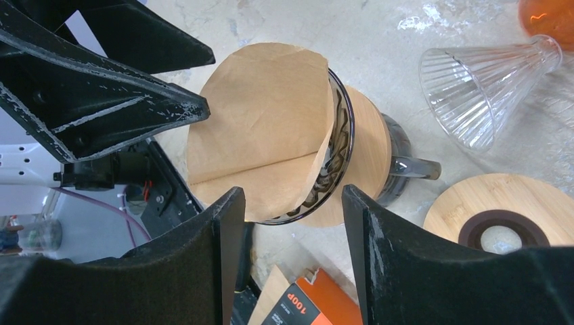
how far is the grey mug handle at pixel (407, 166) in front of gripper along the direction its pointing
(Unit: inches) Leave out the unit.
2.7
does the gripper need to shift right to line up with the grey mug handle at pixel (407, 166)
Yes.
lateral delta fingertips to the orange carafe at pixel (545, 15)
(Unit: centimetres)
19.6 to the right
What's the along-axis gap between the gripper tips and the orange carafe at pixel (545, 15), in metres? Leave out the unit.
0.155
